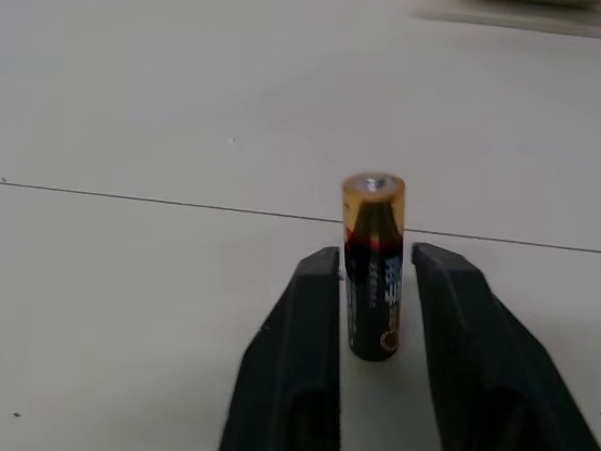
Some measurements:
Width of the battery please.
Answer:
0.012 m
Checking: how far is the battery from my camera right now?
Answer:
0.084 m
